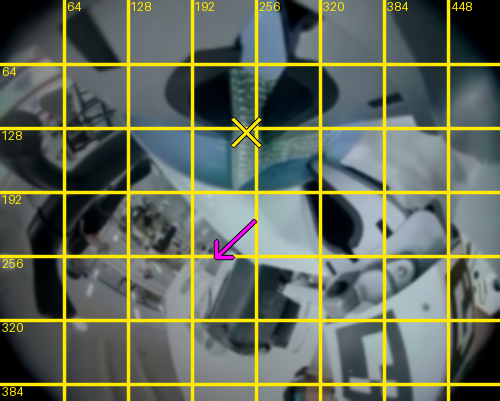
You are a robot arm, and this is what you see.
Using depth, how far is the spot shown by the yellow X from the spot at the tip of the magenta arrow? 2.7m.
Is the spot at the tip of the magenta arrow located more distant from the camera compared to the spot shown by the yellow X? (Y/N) Y.
